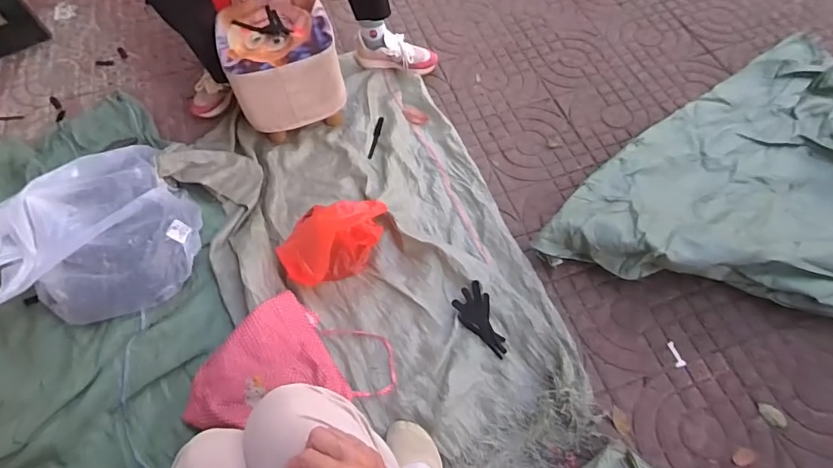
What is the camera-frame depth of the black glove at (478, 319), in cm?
97.7
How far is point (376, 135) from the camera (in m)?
1.236
